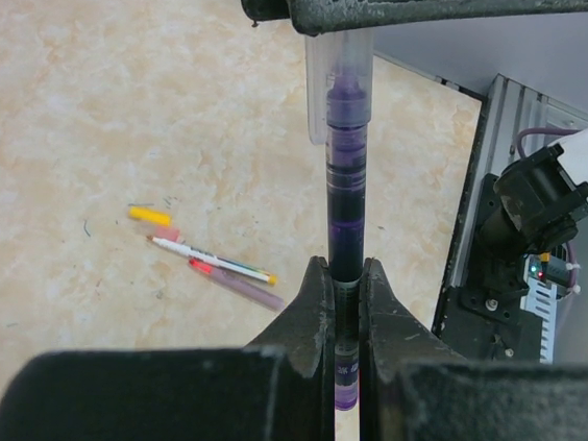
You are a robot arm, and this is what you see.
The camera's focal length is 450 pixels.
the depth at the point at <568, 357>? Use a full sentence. In camera coordinates, the point at <568, 357> has a depth of 46.2 centimeters.
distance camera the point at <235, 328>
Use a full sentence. From the viewpoint of this photo, the point at <235, 328> is 43.9 centimeters away.
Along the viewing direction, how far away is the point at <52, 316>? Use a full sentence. Measured from the camera, the point at <52, 316> is 42.5 centimeters away.
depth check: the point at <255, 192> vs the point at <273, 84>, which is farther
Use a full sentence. Measured from the camera, the farther of the point at <255, 192> and the point at <273, 84> is the point at <273, 84>.
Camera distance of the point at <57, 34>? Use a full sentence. As far as I can tell, the point at <57, 34> is 59.0 centimeters from the camera.
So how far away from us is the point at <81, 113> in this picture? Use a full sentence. The point at <81, 113> lies at roughly 53.7 centimeters from the camera.
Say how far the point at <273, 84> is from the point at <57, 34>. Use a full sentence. distance from the point at <273, 84> to the point at <57, 34> is roughly 27.0 centimeters
